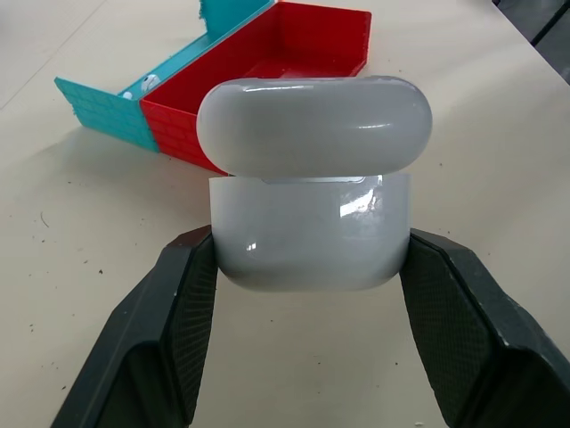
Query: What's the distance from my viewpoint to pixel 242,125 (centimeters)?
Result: It's 7.4 centimeters away.
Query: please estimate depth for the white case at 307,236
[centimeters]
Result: About 8.2 centimeters from the camera.
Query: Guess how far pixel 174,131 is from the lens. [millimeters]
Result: The depth is 205 millimeters.
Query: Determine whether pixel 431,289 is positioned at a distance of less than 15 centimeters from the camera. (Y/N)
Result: Y
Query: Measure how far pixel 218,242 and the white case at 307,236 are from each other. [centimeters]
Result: Best guess: 2.3 centimeters.
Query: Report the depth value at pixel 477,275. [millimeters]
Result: I'd estimate 68 millimeters.
